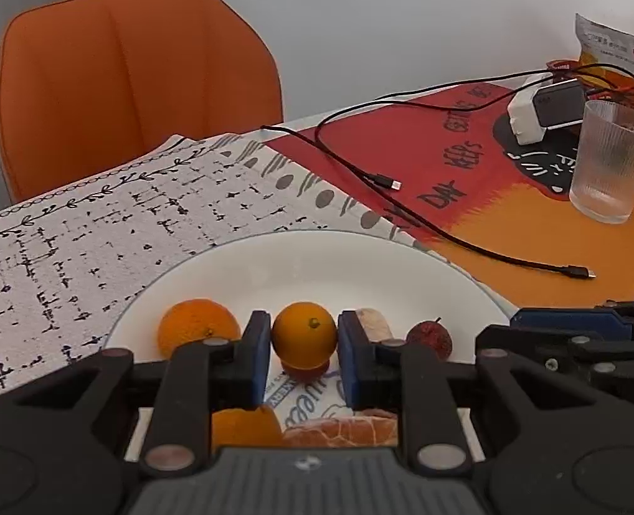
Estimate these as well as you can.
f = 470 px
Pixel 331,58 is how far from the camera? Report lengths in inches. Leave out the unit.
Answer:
40.0
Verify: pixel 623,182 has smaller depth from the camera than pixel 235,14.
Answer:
Yes
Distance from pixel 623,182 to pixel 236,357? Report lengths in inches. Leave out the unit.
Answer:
15.9
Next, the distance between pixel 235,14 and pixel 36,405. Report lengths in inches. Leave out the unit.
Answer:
30.2
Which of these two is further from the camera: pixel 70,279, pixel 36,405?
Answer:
pixel 70,279
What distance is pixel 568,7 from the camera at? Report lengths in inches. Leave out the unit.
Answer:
22.6
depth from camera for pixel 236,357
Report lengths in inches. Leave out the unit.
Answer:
4.2
